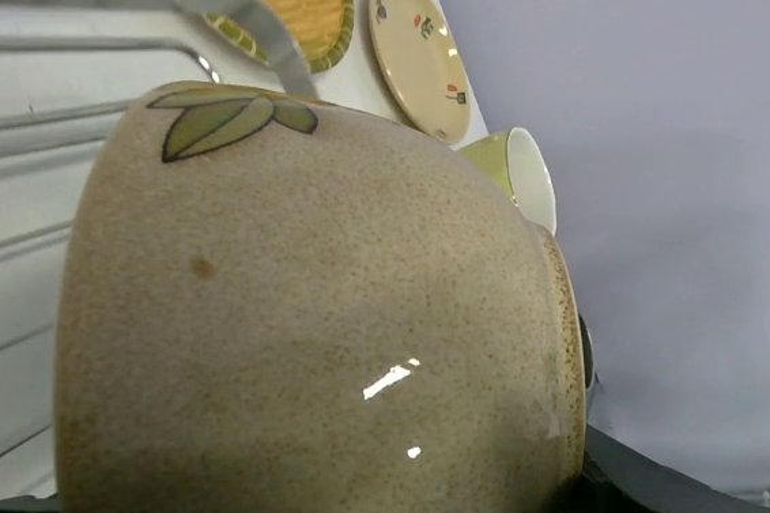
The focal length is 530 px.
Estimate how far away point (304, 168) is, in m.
0.07
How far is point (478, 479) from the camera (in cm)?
6.7
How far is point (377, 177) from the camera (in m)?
0.07
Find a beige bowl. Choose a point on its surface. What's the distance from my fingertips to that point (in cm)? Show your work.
Where the fingertips would meet: at (412, 393), depth ≈ 14.9 cm
Beige bowl: at (321, 411), depth ≈ 5.9 cm
Ahead = object depth - fingertip depth = 5.9 - 14.9 = -9.0 cm
Right of the fingertips ≈ -0.6 cm
Down from the fingertips ≈ -0.9 cm
Straight-line distance = √(ahead² + right² + down²) = √((-9.0)² + (-0.6)² + (-0.9)²) = 9.1 cm
